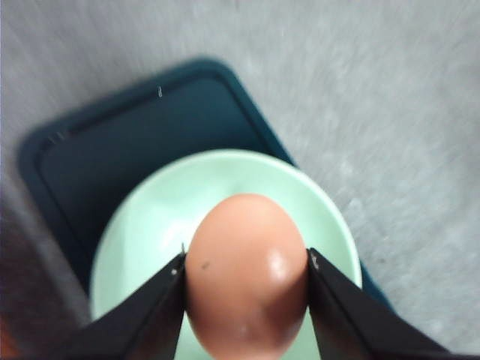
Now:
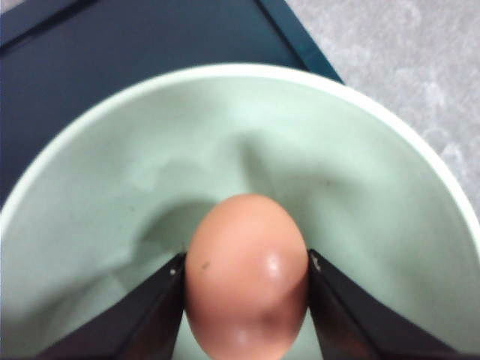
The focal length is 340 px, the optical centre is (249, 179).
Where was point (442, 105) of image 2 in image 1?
[350, 175]
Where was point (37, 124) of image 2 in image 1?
[104, 174]
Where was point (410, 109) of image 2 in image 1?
[331, 176]
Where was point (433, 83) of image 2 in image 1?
[345, 162]
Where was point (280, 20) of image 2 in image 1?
[255, 121]
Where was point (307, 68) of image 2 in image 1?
[270, 149]
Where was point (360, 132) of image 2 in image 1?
[294, 188]
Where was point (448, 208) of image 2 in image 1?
[335, 227]
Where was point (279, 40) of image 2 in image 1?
[254, 132]
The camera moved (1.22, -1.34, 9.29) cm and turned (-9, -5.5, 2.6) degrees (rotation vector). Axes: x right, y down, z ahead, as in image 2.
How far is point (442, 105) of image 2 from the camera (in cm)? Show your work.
Match in image 1: (350, 175)
Lens distortion: small
Corrected for the turn = (350, 175) rotated by (9, 5.5, -2.6) degrees = (387, 114)
Disparity in x = 387 - 442 = -55 px
Pixels from centre = 387 - 249 = 138 px
Depth = (focal length * move right - pixels from centre * move ahead) / disparity = (340 * 1.22 - 138 * 9.29) / (-55) = (414.8 - 1282.02) / (-55) = -867.22 / (-55) = 15.8 cm
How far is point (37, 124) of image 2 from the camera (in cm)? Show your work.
Match in image 1: (104, 174)
Lens distortion: small
Corrected for the turn = (104, 174) rotated by (9, 5.5, -2.6) degrees = (138, 127)
Disparity in x = 138 - 37 = 101 px
Pixels from centre = 138 - 249 = -111 px
Depth = (focal length * move right - pixels from centre * move ahead) / disparity = (340 * 1.22 - (-111) * 9.29) / 101 = (414.8 - (-1031.19)) / 101 = 1445.99 / 101 = 14.3 cm
